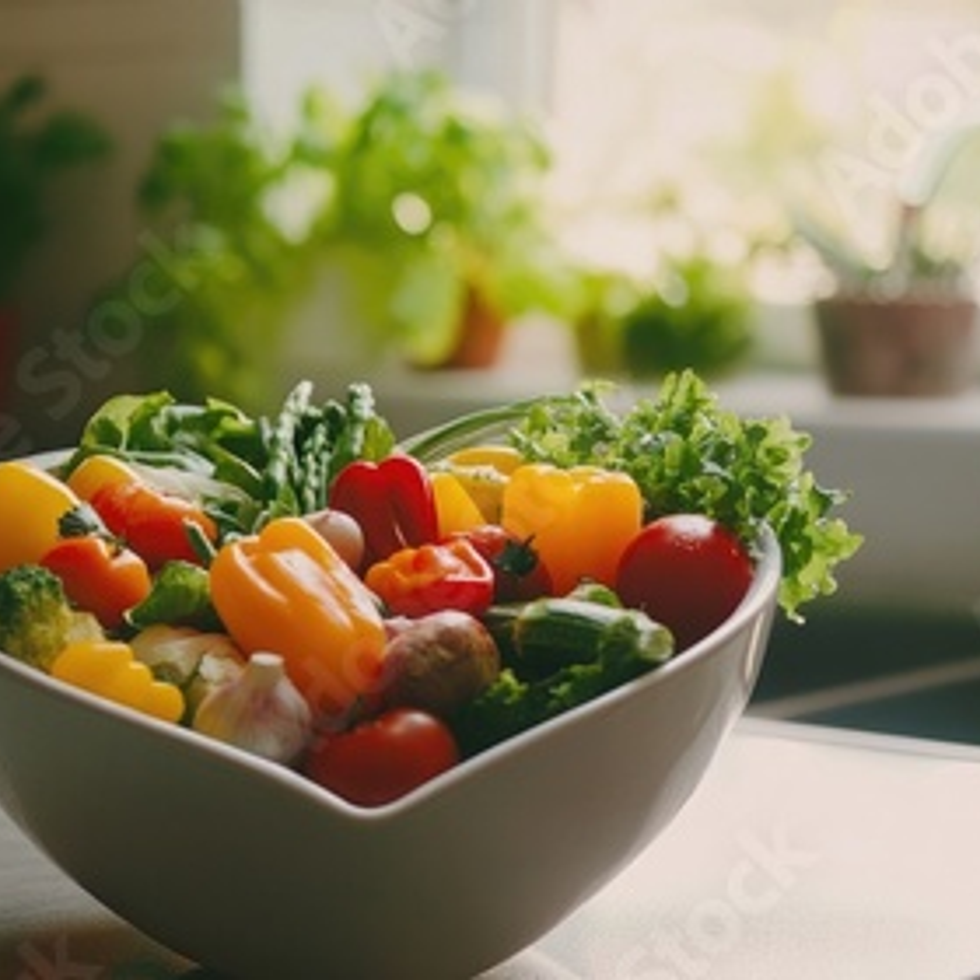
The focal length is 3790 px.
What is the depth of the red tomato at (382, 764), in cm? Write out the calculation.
Edges: (314, 783), (452, 734)
True span ≈ 5.8 cm
Span in the image = √((452 − 314)² + (783 − 734)²) = 146 px
Depth = focal length × true span / span in the image = 3790 × 5.8 / 146 = 150.6 cm
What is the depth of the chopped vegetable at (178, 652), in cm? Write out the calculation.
Edges: (128, 644), (242, 659)
True span ≈ 4.7 cm
Span in the image = √((242 − 128)² + (659 − 644)²) = 115 px
Depth = focal length × true span / span in the image = 3790 × 4.7 / 115 = 154.9 cm
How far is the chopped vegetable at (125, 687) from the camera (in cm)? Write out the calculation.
Edges: (57, 656), (185, 709)
True span ≈ 5.6 cm
Span in the image = √((185 − 57)² + (709 − 656)²) = 139 px
Depth = focal length × true span / span in the image = 3790 × 5.6 / 139 = 152.7 cm
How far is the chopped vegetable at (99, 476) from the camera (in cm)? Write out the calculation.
Edges: (70, 488), (128, 464)
True span ≈ 2.7 cm
Span in the image = √((128 − 70)² + (488 − 464)²) = 63 px
Depth = focal length × true span / span in the image = 3790 × 2.7 / 63 = 162.4 cm
